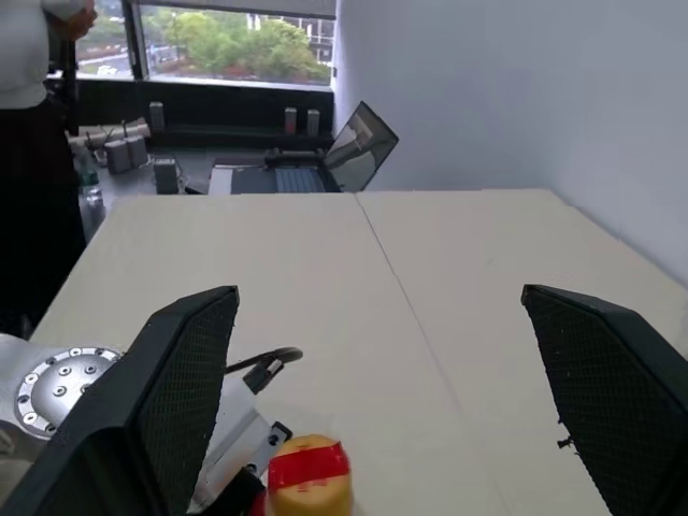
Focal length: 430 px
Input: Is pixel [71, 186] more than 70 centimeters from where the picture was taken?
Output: yes
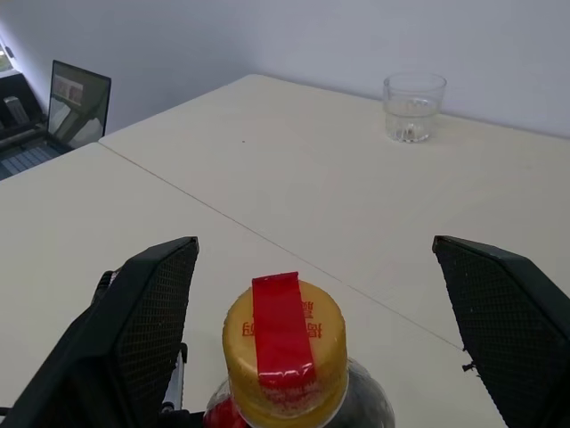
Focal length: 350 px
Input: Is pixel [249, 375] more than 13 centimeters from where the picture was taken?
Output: no
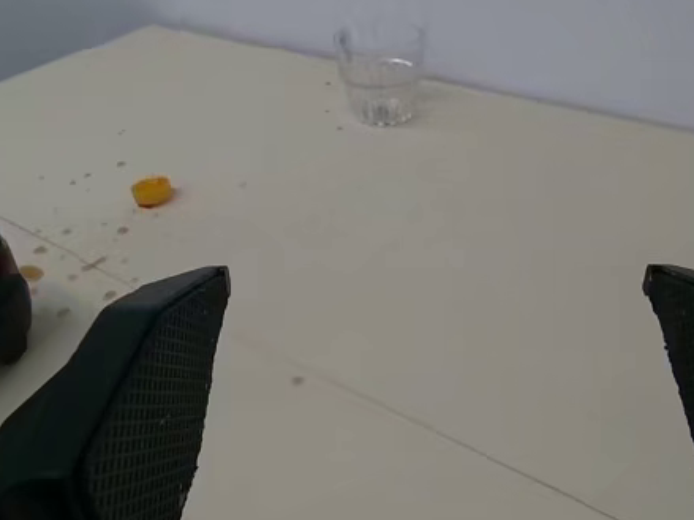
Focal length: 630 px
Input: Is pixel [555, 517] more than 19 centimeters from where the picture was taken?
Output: yes
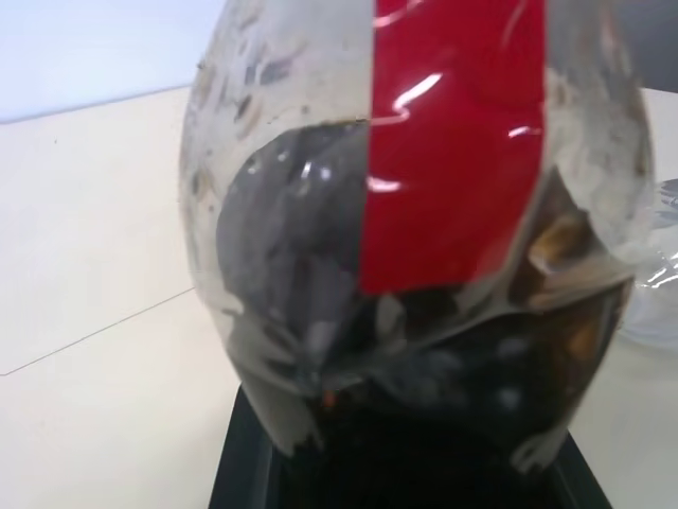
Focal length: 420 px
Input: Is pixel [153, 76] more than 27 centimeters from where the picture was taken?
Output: yes
